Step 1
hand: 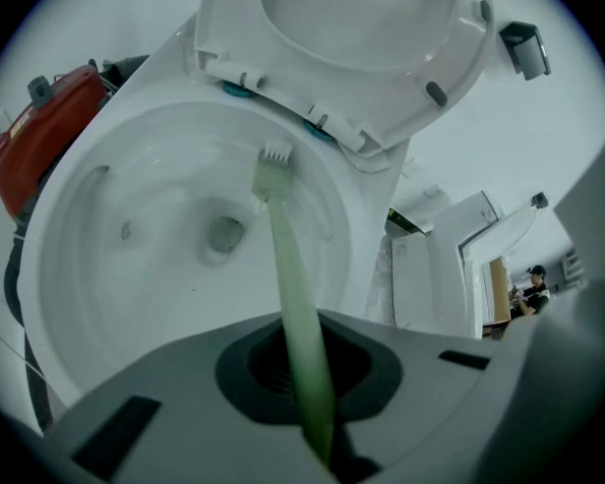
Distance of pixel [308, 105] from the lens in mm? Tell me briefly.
About 173 millimeters.

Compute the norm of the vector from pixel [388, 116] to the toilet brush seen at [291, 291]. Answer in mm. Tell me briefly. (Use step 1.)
Looks like 249 millimeters.

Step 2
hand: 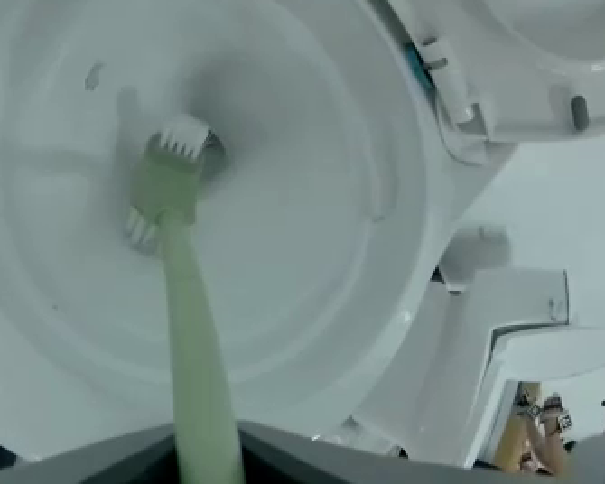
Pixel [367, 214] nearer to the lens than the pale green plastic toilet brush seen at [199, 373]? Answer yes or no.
no

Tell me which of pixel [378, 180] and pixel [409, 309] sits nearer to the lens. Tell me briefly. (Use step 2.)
Pixel [409, 309] is the nearer one.

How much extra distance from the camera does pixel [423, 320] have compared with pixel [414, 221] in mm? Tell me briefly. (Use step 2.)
About 707 millimeters further away.

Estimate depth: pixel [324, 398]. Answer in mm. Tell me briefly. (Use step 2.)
Depth: 162 millimeters.

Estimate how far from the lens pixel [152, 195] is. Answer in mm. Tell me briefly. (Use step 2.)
It's 168 millimeters away.

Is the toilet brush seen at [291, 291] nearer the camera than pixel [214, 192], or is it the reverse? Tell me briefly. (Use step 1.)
The toilet brush seen at [291, 291] sits closer.

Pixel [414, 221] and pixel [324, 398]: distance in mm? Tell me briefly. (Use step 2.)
Around 189 millimeters.

